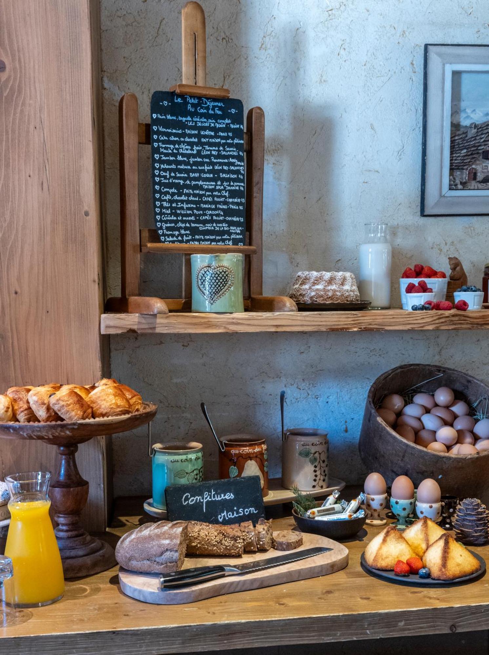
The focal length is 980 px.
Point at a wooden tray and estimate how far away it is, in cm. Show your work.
Position in the image: (236, 583)
Edges: (124, 591), (346, 556)
Apparent size = √((346 − 124)² + (591 − 556)²) = 225 px
True size ≈ 42.2 cm
Depth = focal length × true size ÷ apparent size = 980 × 42.2 ÷ 225 = 183.8 cm
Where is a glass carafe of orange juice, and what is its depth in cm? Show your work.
Position in the image: (32, 541)
Edges: (26, 473), (39, 606)
Apparent size = √((39 − 26)² + (606 − 473)²) = 134 px
True size ≈ 24.5 cm
Depth = focal length × true size ÷ apparent size = 980 × 24.5 ÷ 134 = 179.2 cm
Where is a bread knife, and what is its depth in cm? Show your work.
Position in the image: (233, 570)
Edges: (161, 583), (331, 549)
Apparent size = √((331 − 161)² + (583 − 549)²) = 173 px
True size ≈ 32.5 cm
Depth = focal length × true size ÷ apparent size = 980 × 32.5 ÷ 173 = 184.1 cm
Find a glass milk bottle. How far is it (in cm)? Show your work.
Position in the image: (375, 266)
Edges: (375, 222), (376, 308)
Apparent size = √((376 − 375)² + (308 − 222)²) = 86 px
True size ≈ 20.7 cm
Depth = focal length × true size ÷ apparent size = 980 × 20.7 ÷ 86 = 235.9 cm
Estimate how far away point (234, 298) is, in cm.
212.7
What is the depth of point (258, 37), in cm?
241.1
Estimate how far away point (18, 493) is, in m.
1.84
